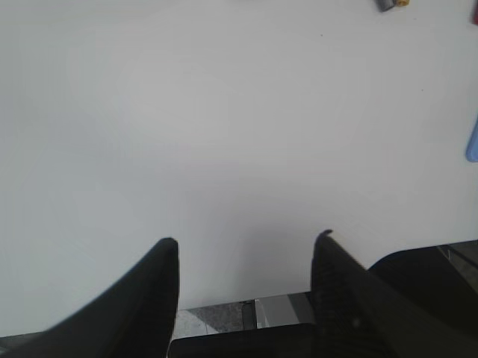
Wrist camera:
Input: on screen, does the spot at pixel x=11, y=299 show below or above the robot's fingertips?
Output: below
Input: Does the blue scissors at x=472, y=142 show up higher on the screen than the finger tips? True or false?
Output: true
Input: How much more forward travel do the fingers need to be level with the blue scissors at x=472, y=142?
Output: 0.213 m
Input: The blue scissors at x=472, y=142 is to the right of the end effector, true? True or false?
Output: true
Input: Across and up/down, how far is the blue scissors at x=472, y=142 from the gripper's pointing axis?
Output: right 0.202 m, then down 0.024 m
